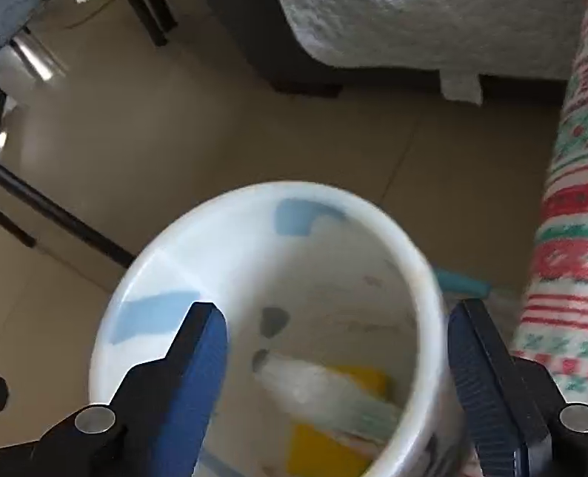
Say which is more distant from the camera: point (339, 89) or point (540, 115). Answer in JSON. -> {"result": "point (339, 89)"}
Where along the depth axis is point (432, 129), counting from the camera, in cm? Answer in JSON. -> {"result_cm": 64.1}
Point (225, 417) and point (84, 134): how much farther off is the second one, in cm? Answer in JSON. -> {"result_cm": 74.5}
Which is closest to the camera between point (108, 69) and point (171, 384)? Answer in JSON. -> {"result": "point (171, 384)"}
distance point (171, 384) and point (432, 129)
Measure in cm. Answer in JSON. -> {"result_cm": 61.1}
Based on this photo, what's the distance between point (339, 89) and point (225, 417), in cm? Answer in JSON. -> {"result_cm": 56.3}
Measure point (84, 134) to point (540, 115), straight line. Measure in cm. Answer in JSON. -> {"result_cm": 92.0}
